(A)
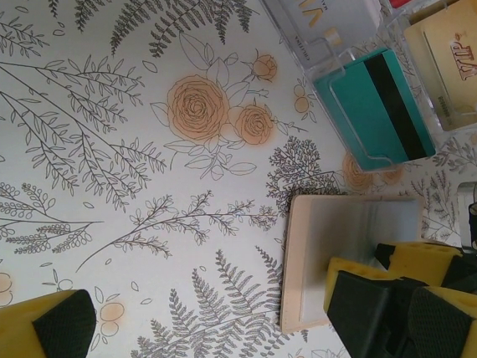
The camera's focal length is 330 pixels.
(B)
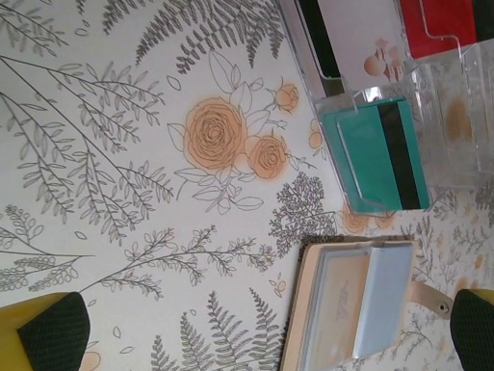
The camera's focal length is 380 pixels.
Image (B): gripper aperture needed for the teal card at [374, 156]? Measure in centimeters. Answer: 5.8
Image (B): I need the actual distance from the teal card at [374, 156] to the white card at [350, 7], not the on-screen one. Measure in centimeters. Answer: 9.8
